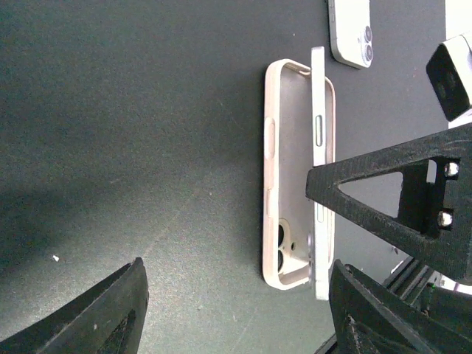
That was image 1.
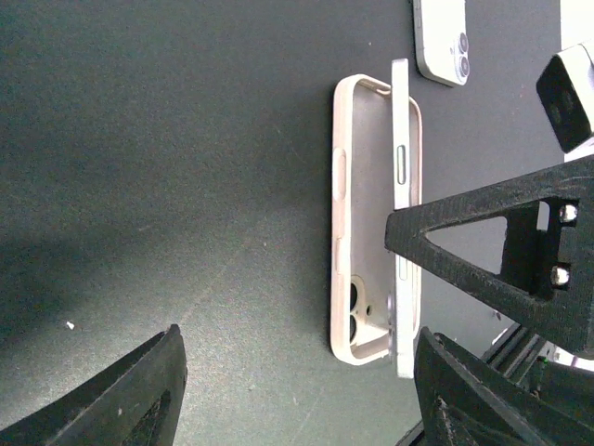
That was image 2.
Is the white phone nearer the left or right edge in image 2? right
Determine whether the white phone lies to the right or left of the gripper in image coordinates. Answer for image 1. right
